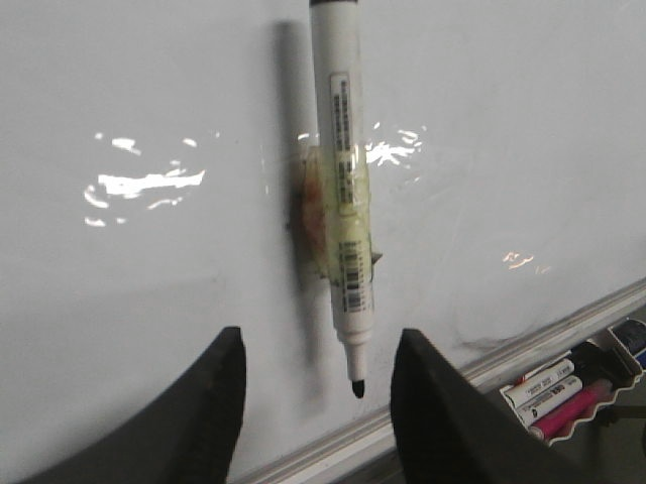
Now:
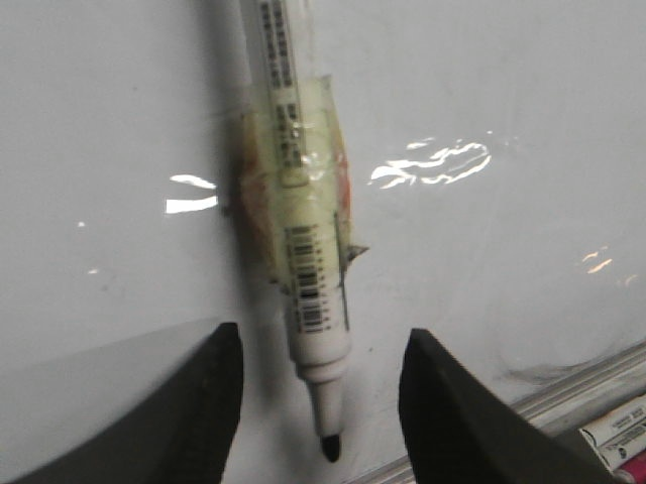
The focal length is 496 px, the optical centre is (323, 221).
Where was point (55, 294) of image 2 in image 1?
[180, 283]
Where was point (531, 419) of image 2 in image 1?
[476, 378]
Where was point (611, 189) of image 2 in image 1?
[536, 212]
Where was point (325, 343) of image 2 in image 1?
[361, 319]
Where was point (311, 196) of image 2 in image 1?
[357, 222]
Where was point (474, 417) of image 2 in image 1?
on the gripper
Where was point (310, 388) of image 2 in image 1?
[347, 348]
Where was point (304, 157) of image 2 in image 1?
[354, 196]
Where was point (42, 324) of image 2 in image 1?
[172, 302]
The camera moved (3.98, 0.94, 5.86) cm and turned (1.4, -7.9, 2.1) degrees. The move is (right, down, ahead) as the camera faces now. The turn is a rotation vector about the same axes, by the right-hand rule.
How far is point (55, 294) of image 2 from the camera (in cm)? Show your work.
In image 1: (180, 283)
Lens distortion: small
Without the rotation = (180, 283) rotated by (-1.4, 7.9, -2.1) degrees = (254, 297)
Shift in x = 254 - 55 = 199 px
Pixels from centre = 254 - 323 = -69 px
Depth = (focal length × move right - pixels from centre × move ahead) / shift = (496 × 3.98 - (-69) × 5.86) / 199 = (1974.08 - (-404.34)) / 199 = 2378.42 / 199 = 12.0 cm
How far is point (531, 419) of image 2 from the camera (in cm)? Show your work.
In image 1: (476, 378)
Lens distortion: small
Without the rotation = (476, 378) rotated by (-1.4, 7.9, -2.1) degrees = (563, 393)
Shift in x = 563 - 531 = 32 px
Pixels from centre = 563 - 323 = 240 px
Depth = (focal length × move right - pixels from centre × move ahead) / shift = (496 × 3.98 - 240 × 5.86) / 32 = (1974.08 - 1406.4) / 32 = 567.68 / 32 = 17.7 cm
